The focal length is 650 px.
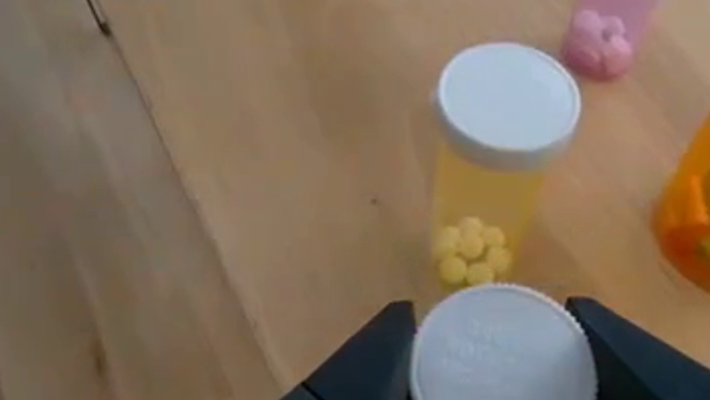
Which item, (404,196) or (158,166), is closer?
(404,196)

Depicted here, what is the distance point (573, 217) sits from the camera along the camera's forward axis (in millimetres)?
171

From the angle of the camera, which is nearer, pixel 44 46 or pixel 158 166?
pixel 158 166

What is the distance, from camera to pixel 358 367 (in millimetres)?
80

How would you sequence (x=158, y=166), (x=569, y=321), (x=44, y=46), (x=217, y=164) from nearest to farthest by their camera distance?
(x=569, y=321), (x=217, y=164), (x=158, y=166), (x=44, y=46)

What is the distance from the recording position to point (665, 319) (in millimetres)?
154

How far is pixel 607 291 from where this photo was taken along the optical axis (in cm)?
15.9

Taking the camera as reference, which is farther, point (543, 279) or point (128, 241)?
point (128, 241)

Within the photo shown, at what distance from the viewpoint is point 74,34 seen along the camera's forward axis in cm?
43.2

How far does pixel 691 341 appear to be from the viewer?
0.150 metres

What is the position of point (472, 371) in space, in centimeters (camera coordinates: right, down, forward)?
(1.6, 2.3, 8.6)

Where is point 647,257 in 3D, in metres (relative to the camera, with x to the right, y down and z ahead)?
(0.078, 0.015, 0.164)

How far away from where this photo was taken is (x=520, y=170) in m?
0.112

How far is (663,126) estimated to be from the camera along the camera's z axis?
188mm

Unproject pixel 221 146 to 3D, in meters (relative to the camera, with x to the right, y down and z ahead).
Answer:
(-0.037, -0.015, 0.189)

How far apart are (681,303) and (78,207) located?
0.997 feet

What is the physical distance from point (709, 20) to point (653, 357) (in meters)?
0.183

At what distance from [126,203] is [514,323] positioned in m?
0.304

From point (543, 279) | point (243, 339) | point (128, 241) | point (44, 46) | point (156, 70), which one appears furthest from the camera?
point (44, 46)

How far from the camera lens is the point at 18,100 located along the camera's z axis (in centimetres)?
40.1

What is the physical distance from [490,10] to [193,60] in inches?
3.86

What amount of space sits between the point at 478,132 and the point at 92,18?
0.394m

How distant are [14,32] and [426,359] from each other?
16.87 inches
